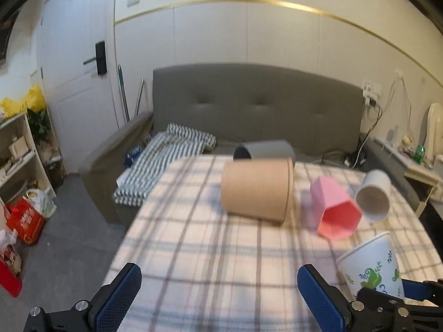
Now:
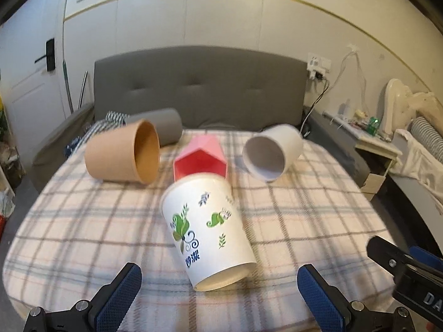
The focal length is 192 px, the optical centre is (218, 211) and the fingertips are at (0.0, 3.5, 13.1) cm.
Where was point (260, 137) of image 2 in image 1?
[372, 187]
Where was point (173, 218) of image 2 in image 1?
[366, 271]
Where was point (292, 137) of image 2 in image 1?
[389, 185]
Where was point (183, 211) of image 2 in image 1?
[377, 267]
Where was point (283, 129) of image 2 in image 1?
[381, 176]
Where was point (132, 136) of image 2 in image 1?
[286, 177]
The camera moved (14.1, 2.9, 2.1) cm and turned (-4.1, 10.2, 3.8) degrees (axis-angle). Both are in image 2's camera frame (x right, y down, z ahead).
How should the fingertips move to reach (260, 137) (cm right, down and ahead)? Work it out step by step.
Match in image 1: (372, 187)
Lens distortion: too large to triangulate
Depth by eye ≈ 24.6 cm
Right of the camera ≈ 5.8 cm
Down from the camera ≈ -10.2 cm
From the fingertips = (right, down, depth) - fingertips = (5.8, -10.2, 24.6) - (0.0, 3.5, 13.1) = (5.8, -13.7, 11.5) cm
If I closed now, would that point be between the fingertips? no
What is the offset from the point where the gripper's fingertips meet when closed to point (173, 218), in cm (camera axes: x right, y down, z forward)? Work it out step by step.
Match in image 1: (366, 271)
Lens distortion: too large to triangulate
Depth by eye ≈ 14.8 cm
Right of the camera = (x - centre x) * depth / focal length = (173 - 218) * 14.8 / 192 = -3.5 cm
Down from the camera = (y - centre y) * depth / focal length = (218 - 211) * 14.8 / 192 = 0.5 cm
From the fingertips = (right, down, depth) - fingertips = (-3.5, 0.5, 14.8) - (0.0, 3.5, 13.1) = (-3.5, -3.0, 1.7) cm
If I closed now, would that point be between the fingertips? no
